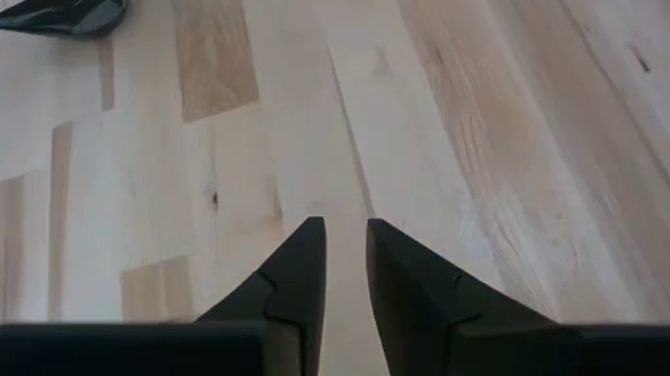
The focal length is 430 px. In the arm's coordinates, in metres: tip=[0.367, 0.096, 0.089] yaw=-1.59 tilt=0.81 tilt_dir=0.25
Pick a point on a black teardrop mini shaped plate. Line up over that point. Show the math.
Black teardrop mini shaped plate: pixel (77, 12)
Spot straight below the gripper: (386, 285)
Gap right in the image: about -0.190 m
Gap up in the image: about 0.179 m
Image right, in the arm's axes = (cos(yaw), sin(yaw)) = (cos(-1.59), sin(-1.59)) = (-0.019, -1.000)
Image up, in the arm's axes = (-sin(yaw), cos(yaw)) = (1.000, -0.019)
Move = gap right * image right + gap up * image up = -0.190 * (-0.019, -1.000) + 0.179 * (1.000, -0.019) = (0.183, 0.187) m
Goal = tip + move = (0.367, 0.096) + (0.183, 0.187) = (0.550, 0.283) m
Length of the move = sqrt(0.183^2 + 0.187^2) = 0.262 m
Lined up already (within 0.02 m)? 0.262 >= 0.02, so no
